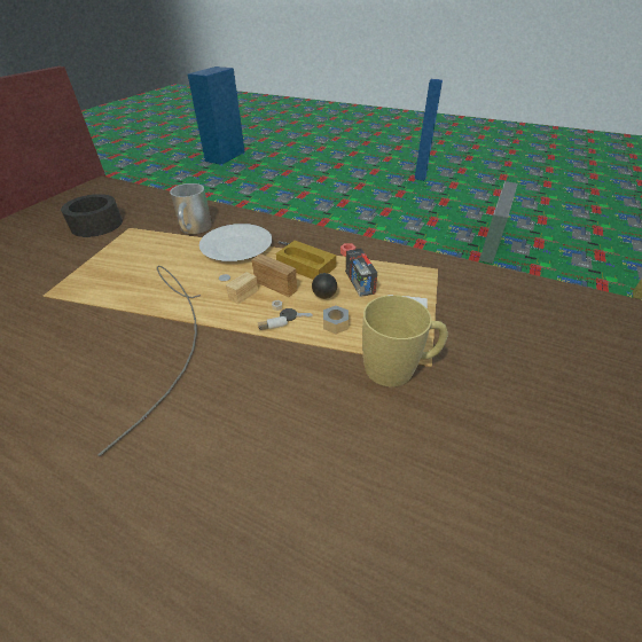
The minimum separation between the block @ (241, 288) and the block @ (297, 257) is 0.078 m.
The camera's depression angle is 42°.
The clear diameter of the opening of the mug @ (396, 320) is 0.078 m.
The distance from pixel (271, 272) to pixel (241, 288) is 0.056 m.
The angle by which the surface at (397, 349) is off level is 89°.
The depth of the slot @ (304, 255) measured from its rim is 0.016 m.
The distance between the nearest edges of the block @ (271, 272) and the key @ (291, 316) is 0.032 m.
